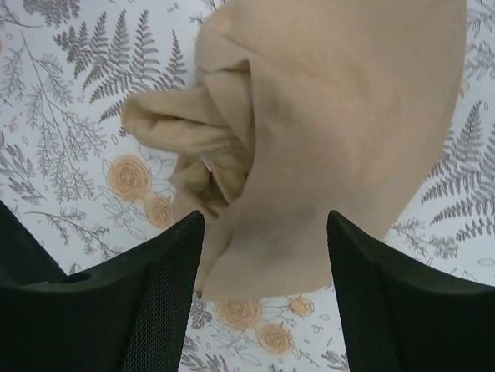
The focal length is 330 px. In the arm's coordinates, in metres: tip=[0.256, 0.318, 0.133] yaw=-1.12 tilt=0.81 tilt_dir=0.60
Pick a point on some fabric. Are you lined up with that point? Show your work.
Fabric: pixel (338, 31)
Going straight down, the gripper lands at: (274, 204)
Offset right in the image: about 0.034 m
Offset up in the image: about 0.101 m
Image right, in the arm's axes = (cos(yaw), sin(yaw)) = (cos(-1.12), sin(-1.12)) = (0.436, -0.900)
Image up, in the arm's axes = (-sin(yaw), cos(yaw)) = (0.900, 0.436)
Move = offset right * image right + offset up * image up = 0.034 * (0.436, -0.900) + 0.101 * (0.900, 0.436) = (0.106, 0.013) m
Target = tip + move = (0.256, 0.318) + (0.106, 0.013) = (0.362, 0.331) m
Distance to move = sqrt(0.106^2 + 0.013^2) = 0.107 m
Lined up (within 0.02 m)? 0.107 >= 0.02, so no
